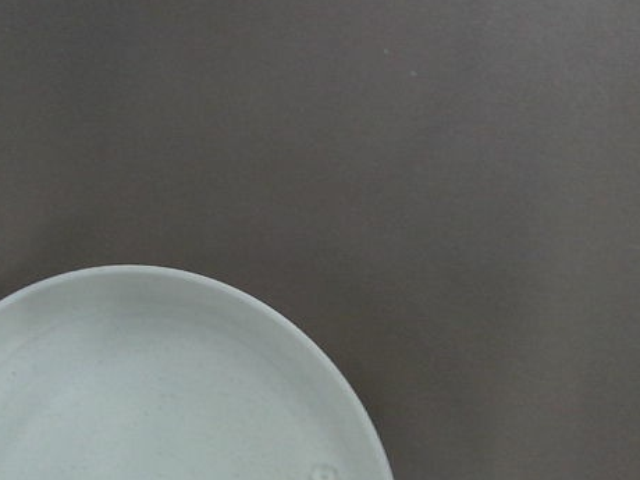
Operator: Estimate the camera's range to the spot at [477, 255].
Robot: 10 in
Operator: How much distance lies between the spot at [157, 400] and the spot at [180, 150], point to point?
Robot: 4 in
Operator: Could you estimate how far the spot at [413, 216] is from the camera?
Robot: 10 in
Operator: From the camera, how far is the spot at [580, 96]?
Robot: 10 in
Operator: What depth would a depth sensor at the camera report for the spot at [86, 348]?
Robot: 10 in
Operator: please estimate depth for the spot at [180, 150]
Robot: 11 in
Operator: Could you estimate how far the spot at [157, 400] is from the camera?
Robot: 10 in
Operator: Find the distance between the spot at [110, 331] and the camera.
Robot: 10 in
